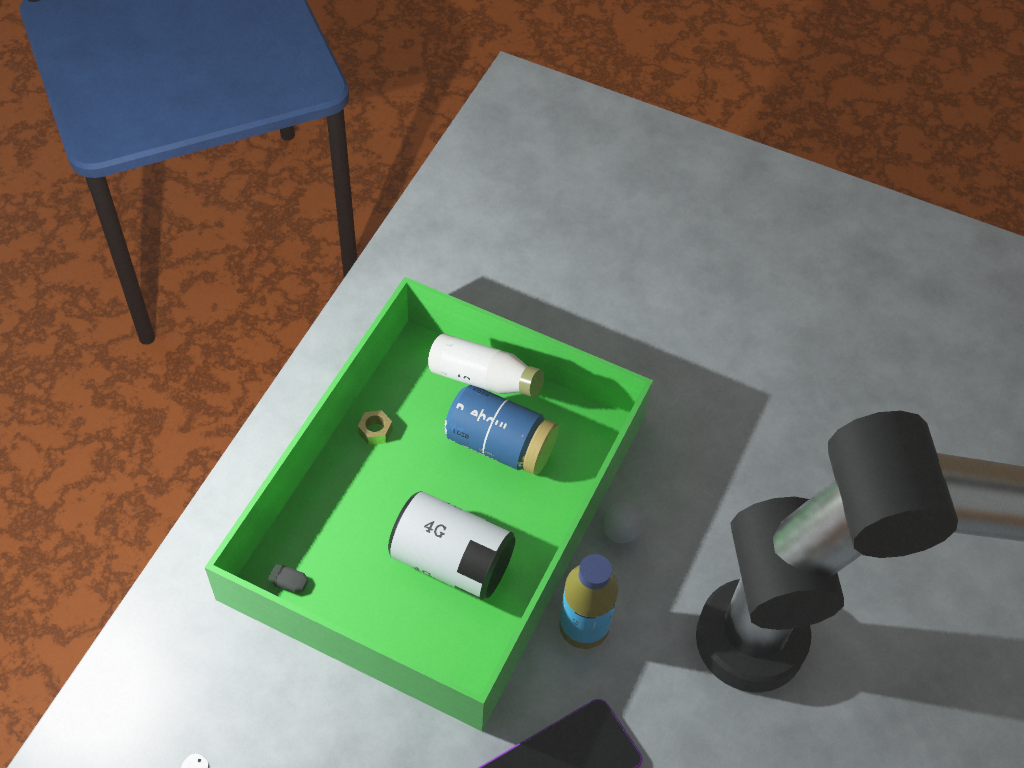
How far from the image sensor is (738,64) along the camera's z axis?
9.310 ft

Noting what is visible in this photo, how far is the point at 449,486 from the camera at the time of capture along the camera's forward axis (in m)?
1.442

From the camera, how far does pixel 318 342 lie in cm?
154.3

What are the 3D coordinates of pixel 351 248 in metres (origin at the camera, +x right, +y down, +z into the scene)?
(-0.284, -0.240, 2.402)

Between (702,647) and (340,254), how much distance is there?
1.382 m

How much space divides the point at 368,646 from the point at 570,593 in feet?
0.641

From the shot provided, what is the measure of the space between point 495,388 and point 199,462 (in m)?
0.991

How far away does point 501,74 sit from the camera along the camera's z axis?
1793 millimetres

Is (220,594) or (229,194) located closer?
(220,594)

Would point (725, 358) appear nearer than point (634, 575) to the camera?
No

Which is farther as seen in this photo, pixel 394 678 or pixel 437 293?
pixel 437 293

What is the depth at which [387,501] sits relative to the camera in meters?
1.429

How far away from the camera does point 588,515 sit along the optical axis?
1392 mm

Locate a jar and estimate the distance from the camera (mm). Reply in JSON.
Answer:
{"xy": [500, 429], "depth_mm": 1413}

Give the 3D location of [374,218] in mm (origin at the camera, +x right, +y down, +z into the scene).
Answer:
(-261, -314, 2568)

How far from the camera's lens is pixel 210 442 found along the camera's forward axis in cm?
228.3

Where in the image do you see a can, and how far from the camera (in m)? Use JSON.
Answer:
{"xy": [451, 545], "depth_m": 1.325}

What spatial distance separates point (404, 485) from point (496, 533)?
0.493ft

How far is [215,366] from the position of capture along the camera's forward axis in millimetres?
2368
